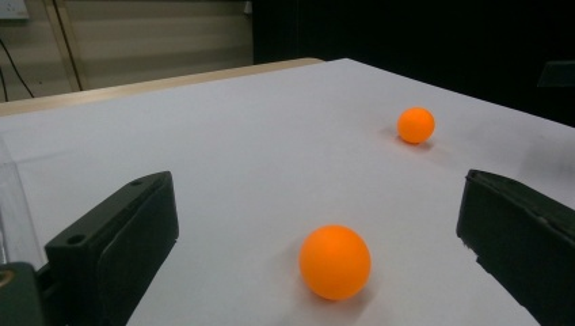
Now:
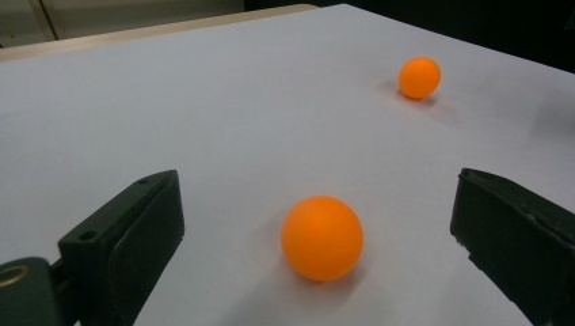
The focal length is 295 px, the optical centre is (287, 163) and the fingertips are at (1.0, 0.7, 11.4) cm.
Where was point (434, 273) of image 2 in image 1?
[440, 295]
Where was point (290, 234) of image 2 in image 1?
[307, 258]
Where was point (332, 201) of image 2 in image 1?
[343, 229]
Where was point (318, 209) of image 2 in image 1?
[331, 236]
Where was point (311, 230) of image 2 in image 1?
[326, 252]
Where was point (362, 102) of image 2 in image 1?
[365, 146]
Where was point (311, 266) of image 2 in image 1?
[326, 286]
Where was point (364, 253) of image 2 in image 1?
[372, 276]
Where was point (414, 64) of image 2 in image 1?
[411, 113]
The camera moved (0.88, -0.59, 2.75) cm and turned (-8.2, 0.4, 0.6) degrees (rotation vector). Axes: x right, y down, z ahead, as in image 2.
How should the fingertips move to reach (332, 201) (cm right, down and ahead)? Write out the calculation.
Match in image 1: (343, 229)
Lens distortion: small
With the camera's turn undone = (343, 229) rotated by (8.2, -0.4, -0.6) degrees = (340, 185)
Parallax in y = 185 − 201 = -16 px
Pixels from centre = 185 − 163 = 22 px
Depth = (focal length × move down − pixels from centre × move ahead) ÷ parallax = (295 × (-0.59) − 22 × 2.75) ÷ (-16) = (-174.05 − 60.5) ÷ (-16) = -234.55 ÷ (-16) = 14.7 cm
Right of the camera = (x − centre x) × depth ÷ focal length = (332 − 287) × 14.7 ÷ 295 = 2.2 cm
Down from the camera = (y − centre y) × depth ÷ focal length = (201 − 163) × 14.7 ÷ 295 = 1.9 cm
From the fingertips = (right, down, depth) − fingertips = (2.2, 1.9, 14.7) − (1.0, 0.7, 11.4) = (1.2, 1.2, 3.3) cm
Between the fingers? no
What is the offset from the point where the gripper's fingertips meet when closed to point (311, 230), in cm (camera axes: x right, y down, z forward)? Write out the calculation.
Match in image 1: (326, 252)
Lens distortion: small
With the camera's turn undone = (326, 252) rotated by (8.2, -0.4, -0.6) degrees = (323, 207)
Parallax in y = 207 − 230 = -23 px
Pixels from centre = 207 − 163 = 44 px
Depth = (focal length × move down − pixels from centre × move ahead) ÷ parallax = (295 × (-0.59) − 44 × 2.75) ÷ (-23) = (-174.05 − 121) ÷ (-23) = -295.05 ÷ (-23) = 12.8 cm
Right of the camera = (x − centre x) × depth ÷ focal length = (311 − 287) × 12.8 ÷ 295 = 1.0 cm
Down from the camera = (y − centre y) × depth ÷ focal length = (230 − 163) × 12.8 ÷ 295 = 2.9 cm
From the fingertips = (right, down, depth) − fingertips = (1.0, 2.9, 12.8) − (1.0, 0.7, 11.4) = (0.0, 2.2, 1.4) cm
Between the fingers? no
